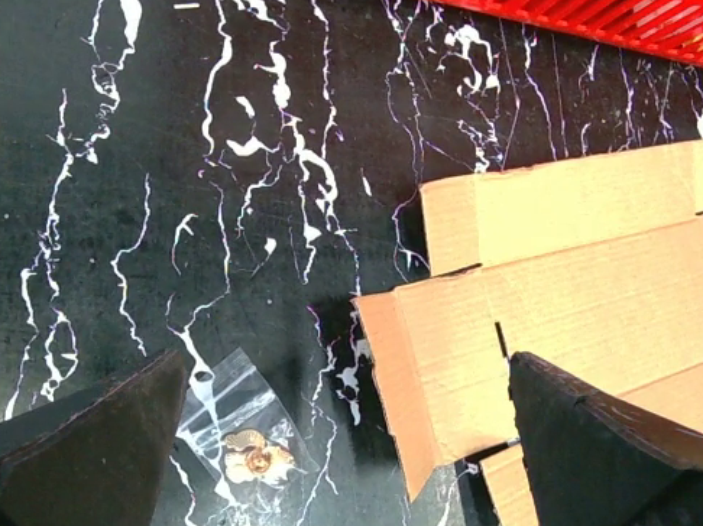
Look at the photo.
Is there a gold trinket in view? Answer in JSON. Answer: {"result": true}
